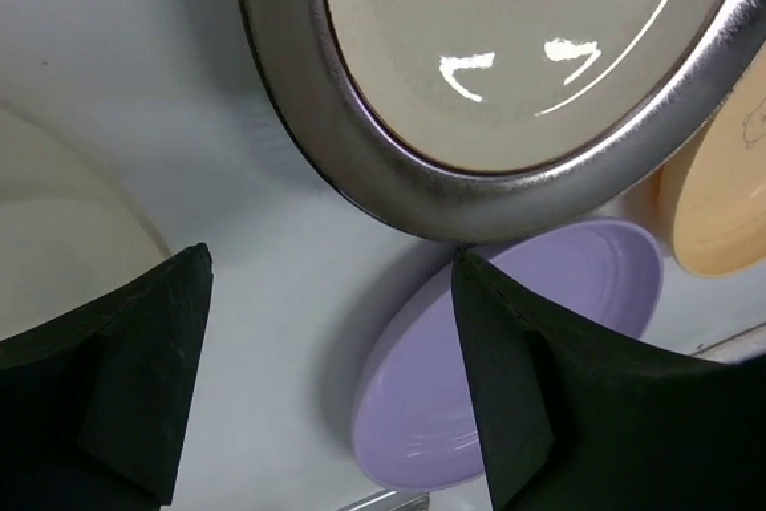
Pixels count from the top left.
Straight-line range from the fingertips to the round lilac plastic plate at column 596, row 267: 20.0 centimeters.
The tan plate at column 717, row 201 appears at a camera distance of 31.5 centimeters.
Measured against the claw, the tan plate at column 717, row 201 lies right.
